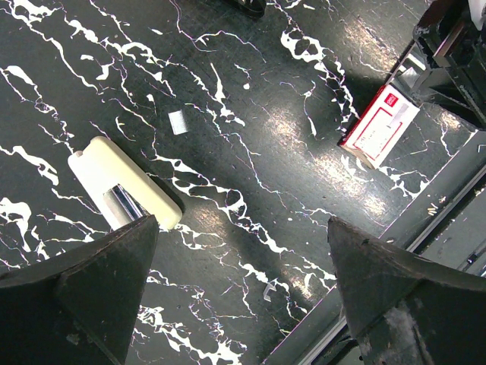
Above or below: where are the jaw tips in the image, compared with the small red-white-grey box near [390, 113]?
below
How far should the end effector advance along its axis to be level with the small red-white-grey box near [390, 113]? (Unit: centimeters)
14.3
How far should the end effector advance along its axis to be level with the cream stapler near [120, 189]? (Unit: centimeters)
8.6
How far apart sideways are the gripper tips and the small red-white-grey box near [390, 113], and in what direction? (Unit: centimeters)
13.5 right
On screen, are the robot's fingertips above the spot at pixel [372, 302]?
yes
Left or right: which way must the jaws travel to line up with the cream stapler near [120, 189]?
left
